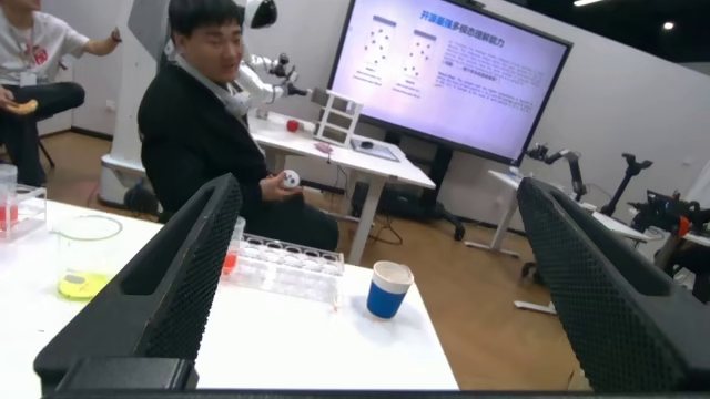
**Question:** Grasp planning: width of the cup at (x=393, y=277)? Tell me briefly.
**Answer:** Looks like 6.5 centimetres.

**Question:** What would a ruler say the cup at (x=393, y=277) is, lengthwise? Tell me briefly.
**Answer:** I make the cup at (x=393, y=277) about 10.6 centimetres.

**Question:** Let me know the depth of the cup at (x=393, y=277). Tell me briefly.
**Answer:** I'd say 67.6 centimetres.

